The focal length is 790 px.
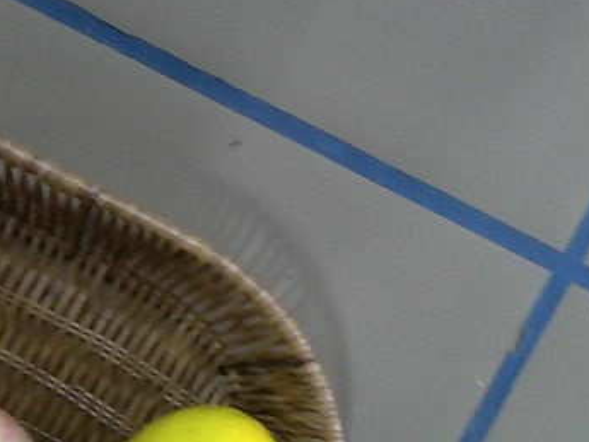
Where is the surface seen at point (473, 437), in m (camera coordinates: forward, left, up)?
(0.364, -0.080, -0.097)

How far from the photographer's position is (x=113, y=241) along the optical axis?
31.3 cm

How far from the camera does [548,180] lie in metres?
0.35

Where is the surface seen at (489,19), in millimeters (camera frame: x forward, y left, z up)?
(337, -84, 87)

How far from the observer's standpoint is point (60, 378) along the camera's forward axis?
1.084 feet

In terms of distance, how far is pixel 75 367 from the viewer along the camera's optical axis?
1.085 feet

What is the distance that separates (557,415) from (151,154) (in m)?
0.21

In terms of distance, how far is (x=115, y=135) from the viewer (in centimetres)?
33.6

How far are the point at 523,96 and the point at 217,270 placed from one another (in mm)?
154

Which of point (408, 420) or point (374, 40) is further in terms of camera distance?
point (408, 420)

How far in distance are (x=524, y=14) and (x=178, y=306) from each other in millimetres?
192

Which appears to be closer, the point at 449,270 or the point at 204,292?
the point at 204,292

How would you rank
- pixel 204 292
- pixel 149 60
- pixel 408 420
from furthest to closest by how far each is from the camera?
pixel 408 420, pixel 149 60, pixel 204 292

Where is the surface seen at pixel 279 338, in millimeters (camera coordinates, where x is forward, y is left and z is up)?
(306, 6, -45)

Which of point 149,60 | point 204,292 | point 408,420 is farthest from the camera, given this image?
point 408,420

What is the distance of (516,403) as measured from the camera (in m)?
0.36

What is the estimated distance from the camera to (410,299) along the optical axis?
35.3cm

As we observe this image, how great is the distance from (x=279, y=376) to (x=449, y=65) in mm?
149

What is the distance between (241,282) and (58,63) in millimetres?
125

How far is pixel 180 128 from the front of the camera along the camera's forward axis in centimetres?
33.7

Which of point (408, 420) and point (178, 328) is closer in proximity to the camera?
point (178, 328)

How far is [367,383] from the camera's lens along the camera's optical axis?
358 mm

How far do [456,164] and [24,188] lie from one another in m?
0.18
